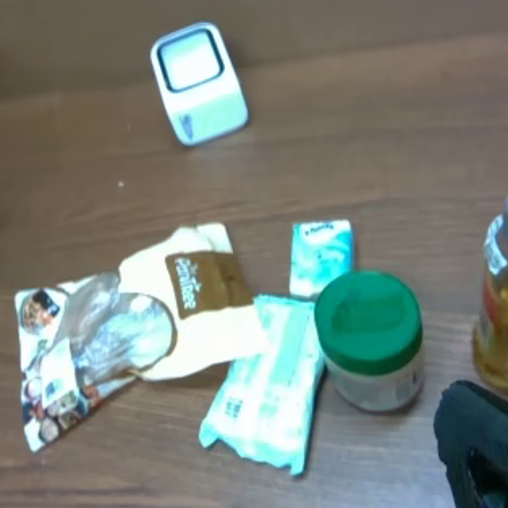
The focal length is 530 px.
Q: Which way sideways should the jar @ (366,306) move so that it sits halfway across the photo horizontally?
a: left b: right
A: a
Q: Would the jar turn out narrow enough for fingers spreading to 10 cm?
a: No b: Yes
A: b
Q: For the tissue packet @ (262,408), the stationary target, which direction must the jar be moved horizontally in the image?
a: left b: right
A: a
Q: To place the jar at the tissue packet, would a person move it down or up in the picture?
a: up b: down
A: b
